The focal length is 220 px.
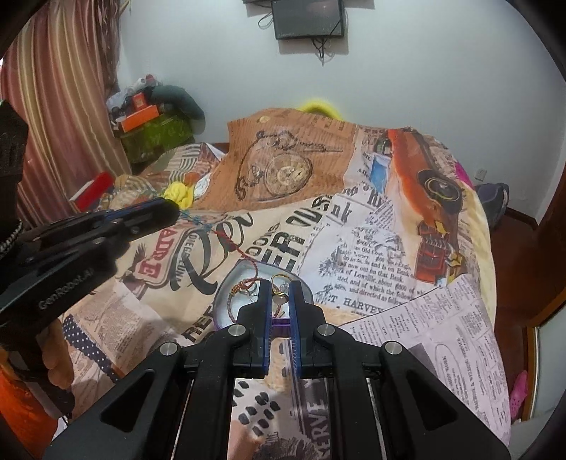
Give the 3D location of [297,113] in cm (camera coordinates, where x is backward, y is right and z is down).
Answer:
(-67.9, 7.6, -42.2)

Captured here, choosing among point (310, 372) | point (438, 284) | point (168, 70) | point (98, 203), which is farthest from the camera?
point (168, 70)

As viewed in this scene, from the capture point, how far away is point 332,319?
8.51 inches

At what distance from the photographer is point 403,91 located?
908mm

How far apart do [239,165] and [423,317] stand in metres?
0.567

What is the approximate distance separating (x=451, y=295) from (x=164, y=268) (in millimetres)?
409

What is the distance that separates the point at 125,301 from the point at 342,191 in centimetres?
41.5

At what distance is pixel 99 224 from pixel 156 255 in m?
0.219

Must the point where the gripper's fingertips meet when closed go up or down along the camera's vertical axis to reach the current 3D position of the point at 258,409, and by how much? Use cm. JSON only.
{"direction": "down", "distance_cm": 11.6}

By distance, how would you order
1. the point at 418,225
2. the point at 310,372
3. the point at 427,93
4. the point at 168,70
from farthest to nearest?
the point at 168,70 > the point at 427,93 > the point at 418,225 > the point at 310,372

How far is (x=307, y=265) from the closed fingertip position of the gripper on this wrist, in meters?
0.153

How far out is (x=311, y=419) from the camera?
0.137 meters

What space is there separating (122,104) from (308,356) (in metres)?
1.963

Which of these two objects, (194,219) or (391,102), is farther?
(391,102)

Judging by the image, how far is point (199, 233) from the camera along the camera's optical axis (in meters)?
0.335

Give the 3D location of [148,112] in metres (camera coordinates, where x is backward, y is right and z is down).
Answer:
(-1.128, -0.867, -0.824)

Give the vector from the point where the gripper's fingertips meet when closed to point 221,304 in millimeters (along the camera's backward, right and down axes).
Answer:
(-80, -56, 36)

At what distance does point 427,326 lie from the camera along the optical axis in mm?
185

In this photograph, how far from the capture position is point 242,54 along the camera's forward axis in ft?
3.483

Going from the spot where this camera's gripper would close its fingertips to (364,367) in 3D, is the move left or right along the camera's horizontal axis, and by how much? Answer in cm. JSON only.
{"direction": "right", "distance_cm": 2.9}

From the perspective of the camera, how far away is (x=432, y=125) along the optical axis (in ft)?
3.180

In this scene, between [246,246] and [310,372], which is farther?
[246,246]

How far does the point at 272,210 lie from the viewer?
1.241 ft

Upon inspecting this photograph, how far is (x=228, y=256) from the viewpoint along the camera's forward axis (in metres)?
0.318

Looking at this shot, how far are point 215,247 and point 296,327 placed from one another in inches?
10.67

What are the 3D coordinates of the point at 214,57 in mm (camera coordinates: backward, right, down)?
(-1114, -424, -1227)

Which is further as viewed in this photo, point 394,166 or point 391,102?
point 391,102
